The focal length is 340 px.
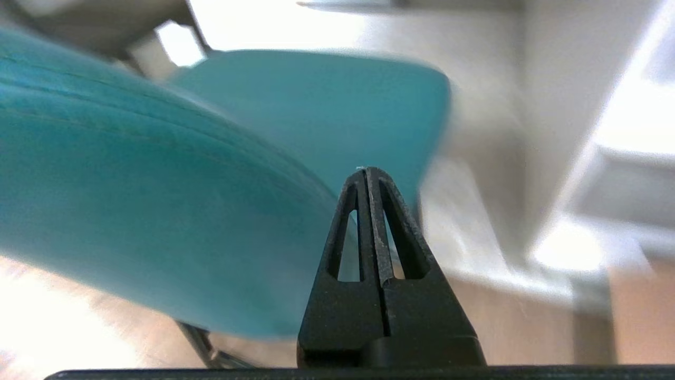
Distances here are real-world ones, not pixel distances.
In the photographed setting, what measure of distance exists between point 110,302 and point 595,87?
1.26 meters

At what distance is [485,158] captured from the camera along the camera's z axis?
119.9 cm

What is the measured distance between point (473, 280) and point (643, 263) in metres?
0.36

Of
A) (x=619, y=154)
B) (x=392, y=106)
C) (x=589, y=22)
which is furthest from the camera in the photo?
(x=589, y=22)

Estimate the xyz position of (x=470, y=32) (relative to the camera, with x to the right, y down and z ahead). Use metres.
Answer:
(0.713, -0.875, 1.845)

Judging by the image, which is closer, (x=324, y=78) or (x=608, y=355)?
(x=324, y=78)

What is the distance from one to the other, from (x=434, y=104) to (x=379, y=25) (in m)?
1.94

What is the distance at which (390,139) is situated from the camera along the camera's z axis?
0.35 m

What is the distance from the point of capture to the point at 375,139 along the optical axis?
1.153 feet

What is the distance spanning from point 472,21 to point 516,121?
939 millimetres

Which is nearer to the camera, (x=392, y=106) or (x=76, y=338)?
(x=392, y=106)

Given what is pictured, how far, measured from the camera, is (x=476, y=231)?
0.99 m

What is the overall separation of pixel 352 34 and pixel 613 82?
1.77 metres

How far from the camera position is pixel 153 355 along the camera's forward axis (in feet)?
2.84

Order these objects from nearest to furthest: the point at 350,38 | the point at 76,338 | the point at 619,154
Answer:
the point at 619,154 → the point at 76,338 → the point at 350,38

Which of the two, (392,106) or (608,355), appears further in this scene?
(608,355)

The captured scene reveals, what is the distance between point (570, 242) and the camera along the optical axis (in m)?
0.80

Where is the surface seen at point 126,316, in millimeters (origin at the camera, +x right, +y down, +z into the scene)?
(-595, 344, 944)

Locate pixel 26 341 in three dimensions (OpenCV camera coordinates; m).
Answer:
(-0.865, 0.409, 0.936)

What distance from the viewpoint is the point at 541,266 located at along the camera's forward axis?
77.1 centimetres

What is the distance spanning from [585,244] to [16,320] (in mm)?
1541

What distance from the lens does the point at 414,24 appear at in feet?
6.59

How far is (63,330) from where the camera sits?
944 mm
